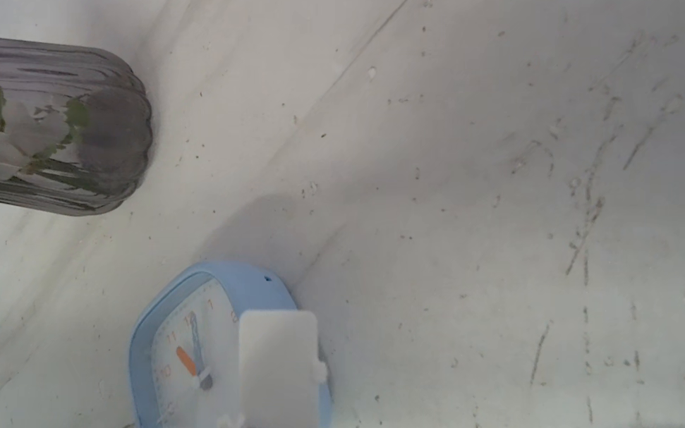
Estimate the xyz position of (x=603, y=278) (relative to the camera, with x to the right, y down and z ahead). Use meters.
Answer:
(0.080, 0.019, 0.177)

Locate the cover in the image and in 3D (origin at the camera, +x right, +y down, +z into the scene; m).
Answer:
[276, 385], at (-0.015, 0.033, 0.101)

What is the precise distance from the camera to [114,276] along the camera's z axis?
0.299 meters

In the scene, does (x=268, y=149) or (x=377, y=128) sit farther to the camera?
(x=268, y=149)

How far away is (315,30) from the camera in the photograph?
0.737 ft

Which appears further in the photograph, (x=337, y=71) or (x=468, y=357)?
(x=337, y=71)

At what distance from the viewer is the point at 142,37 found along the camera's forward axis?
28.5cm

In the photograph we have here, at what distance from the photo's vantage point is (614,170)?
176 mm

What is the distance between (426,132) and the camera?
7.95 inches

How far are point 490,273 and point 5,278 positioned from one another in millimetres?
403

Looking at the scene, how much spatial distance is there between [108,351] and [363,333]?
0.632 feet

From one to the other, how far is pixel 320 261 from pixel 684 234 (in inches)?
4.87

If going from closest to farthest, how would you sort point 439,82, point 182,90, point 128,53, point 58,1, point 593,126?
point 593,126, point 439,82, point 182,90, point 128,53, point 58,1

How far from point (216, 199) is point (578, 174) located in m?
0.164

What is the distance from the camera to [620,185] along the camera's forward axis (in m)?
0.175

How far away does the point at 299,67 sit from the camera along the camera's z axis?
22.9 cm

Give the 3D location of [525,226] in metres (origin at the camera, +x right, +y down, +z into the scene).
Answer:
(0.061, 0.003, 0.187)

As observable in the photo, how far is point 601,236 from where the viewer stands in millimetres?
177
